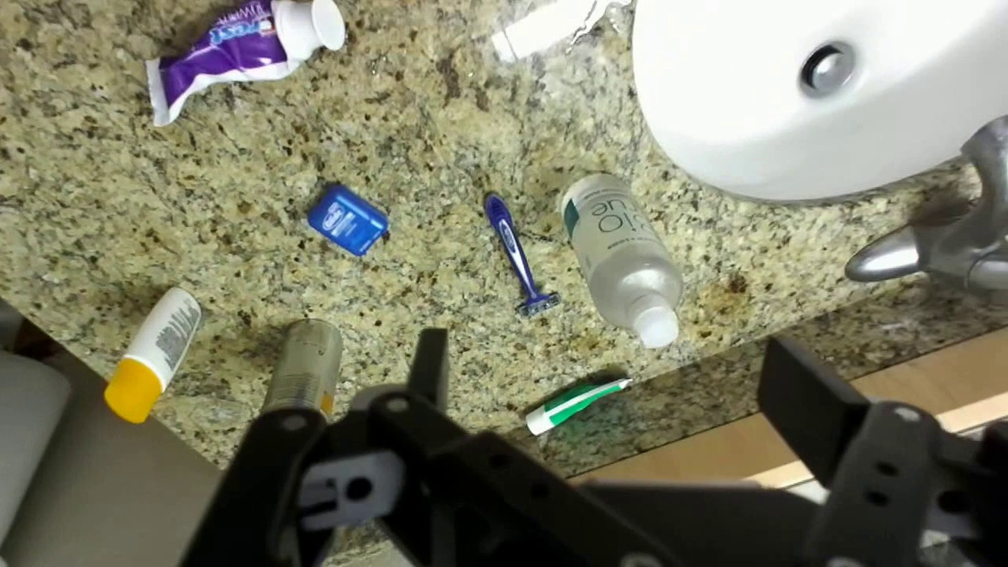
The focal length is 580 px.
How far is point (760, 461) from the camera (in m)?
0.505
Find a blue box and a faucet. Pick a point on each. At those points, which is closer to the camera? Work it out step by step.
Blue box: at (344, 217), depth ≈ 43.2 cm
Faucet: at (954, 246), depth ≈ 48.7 cm
Depths: 43.2 < 48.7
Closer to the camera: blue box
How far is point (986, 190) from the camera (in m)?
0.438
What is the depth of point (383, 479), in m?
0.112
